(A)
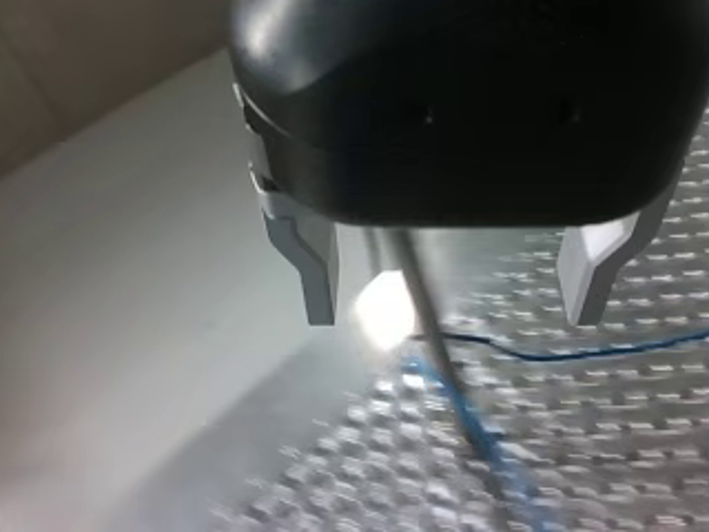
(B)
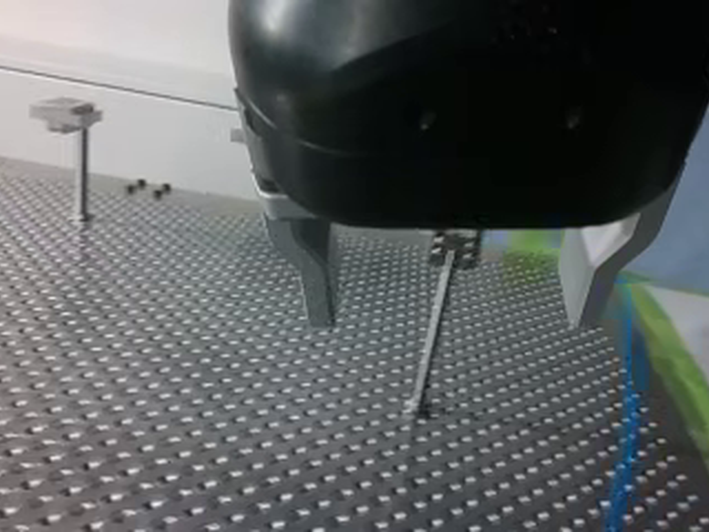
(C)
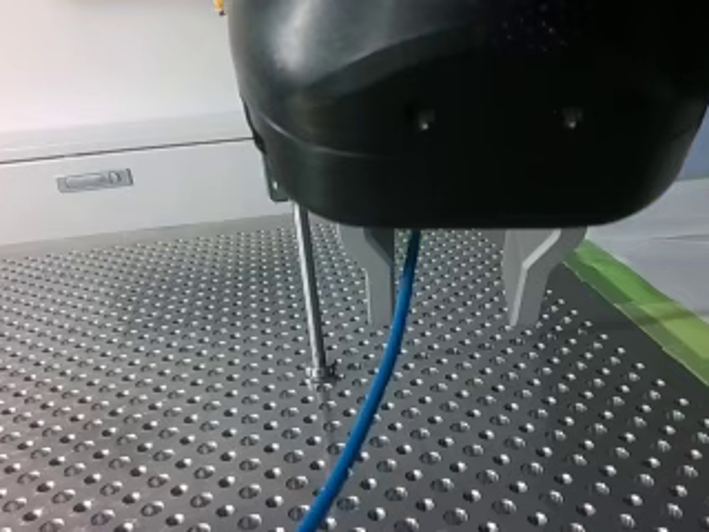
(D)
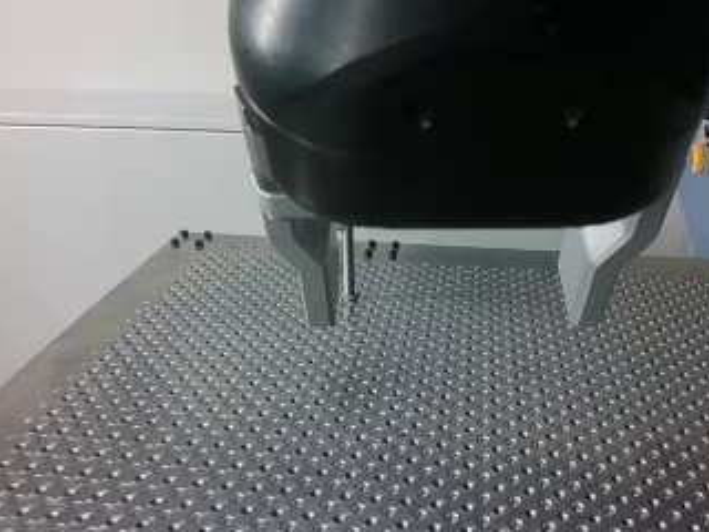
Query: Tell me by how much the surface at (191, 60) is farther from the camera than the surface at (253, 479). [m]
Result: 1.078 metres
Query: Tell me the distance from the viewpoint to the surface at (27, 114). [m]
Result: 1.409 metres
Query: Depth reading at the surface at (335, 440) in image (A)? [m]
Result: 0.319 metres
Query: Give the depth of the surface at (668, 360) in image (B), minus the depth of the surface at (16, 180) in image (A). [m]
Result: -1.624 metres
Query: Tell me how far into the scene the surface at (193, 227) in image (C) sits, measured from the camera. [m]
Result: 0.739 metres
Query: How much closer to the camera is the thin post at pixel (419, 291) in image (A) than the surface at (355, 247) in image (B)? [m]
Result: 0.357 metres
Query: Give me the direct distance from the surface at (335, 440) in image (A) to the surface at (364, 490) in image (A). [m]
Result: 0.032 metres
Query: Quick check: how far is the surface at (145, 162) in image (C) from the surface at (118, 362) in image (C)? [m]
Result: 0.796 metres
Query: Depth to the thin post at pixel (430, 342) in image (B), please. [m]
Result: 0.426 metres
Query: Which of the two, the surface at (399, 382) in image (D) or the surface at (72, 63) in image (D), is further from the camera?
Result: the surface at (72, 63) in image (D)
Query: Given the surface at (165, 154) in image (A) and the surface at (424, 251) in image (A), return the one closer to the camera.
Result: the surface at (424, 251) in image (A)
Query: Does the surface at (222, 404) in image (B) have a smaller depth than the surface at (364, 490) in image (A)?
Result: no
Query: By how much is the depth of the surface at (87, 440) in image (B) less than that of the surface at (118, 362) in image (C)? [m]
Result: 0.056 metres
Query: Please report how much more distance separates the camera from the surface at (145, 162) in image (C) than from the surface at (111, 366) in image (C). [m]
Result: 0.738 metres
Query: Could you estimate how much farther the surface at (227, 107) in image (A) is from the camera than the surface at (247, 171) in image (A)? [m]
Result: 0.315 metres
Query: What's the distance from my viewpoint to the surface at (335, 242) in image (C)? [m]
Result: 0.640 metres
